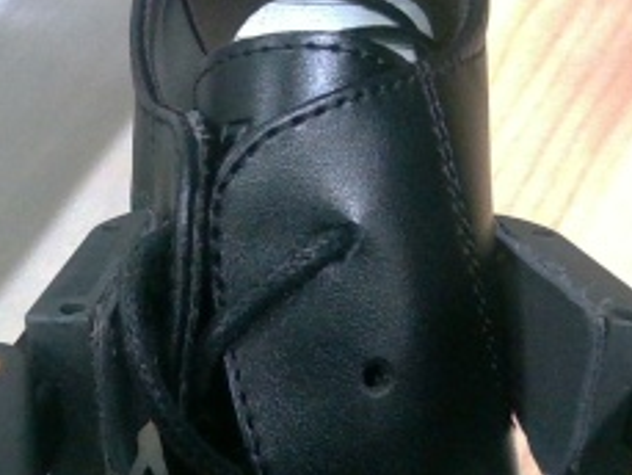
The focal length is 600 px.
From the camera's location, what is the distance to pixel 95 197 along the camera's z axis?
0.218 meters

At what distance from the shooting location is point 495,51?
0.211 m

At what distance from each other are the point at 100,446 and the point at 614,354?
0.060 metres

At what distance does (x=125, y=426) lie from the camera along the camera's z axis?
0.074 metres

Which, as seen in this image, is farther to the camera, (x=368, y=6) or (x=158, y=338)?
(x=368, y=6)

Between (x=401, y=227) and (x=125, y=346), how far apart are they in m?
0.038

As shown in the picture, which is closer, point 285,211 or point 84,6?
point 285,211

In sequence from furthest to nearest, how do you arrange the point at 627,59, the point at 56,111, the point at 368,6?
1. the point at 56,111
2. the point at 627,59
3. the point at 368,6

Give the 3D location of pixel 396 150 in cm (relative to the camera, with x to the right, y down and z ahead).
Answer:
(1.0, -1.1, 7.8)

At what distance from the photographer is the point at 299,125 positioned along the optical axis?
77 mm

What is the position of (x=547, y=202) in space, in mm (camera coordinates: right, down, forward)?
(67, -10, 180)

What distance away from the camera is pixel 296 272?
2.94 inches

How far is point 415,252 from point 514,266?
1.9 cm

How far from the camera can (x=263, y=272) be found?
0.250ft

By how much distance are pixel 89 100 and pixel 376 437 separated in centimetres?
21.3

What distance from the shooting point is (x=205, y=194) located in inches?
3.14

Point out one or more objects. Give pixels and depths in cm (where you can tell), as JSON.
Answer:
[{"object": "held shoe", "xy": [329, 321], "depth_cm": 7.5}, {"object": "corded lace", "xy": [233, 321]}]

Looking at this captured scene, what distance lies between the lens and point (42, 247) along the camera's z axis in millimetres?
212
